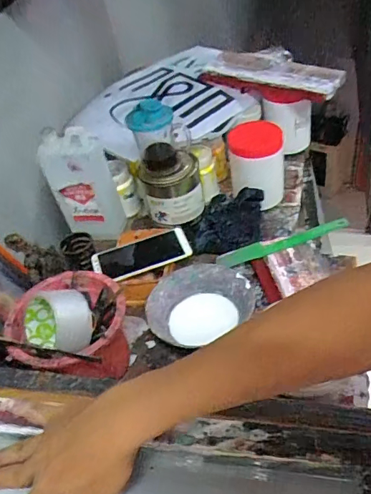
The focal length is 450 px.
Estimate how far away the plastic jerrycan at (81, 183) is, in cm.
81.9
